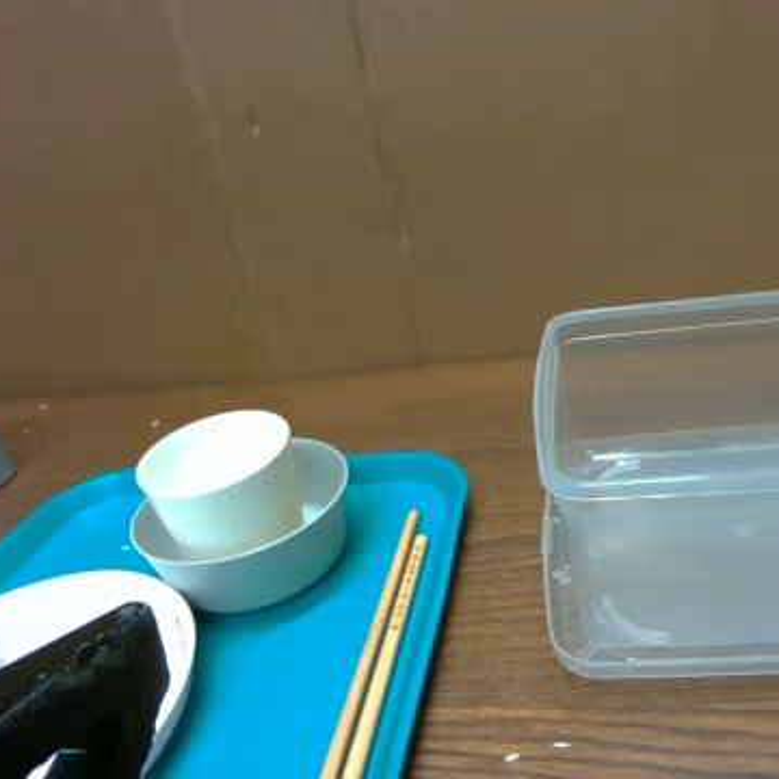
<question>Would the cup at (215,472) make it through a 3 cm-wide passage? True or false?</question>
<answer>false</answer>
